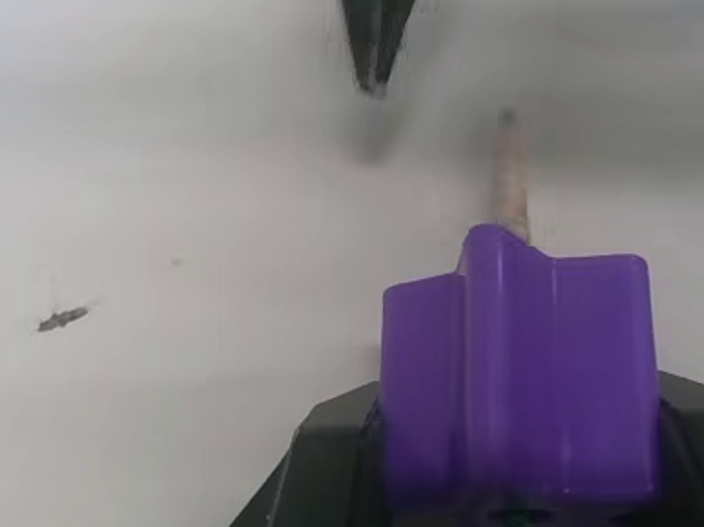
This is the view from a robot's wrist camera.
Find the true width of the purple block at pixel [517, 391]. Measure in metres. 0.031 m
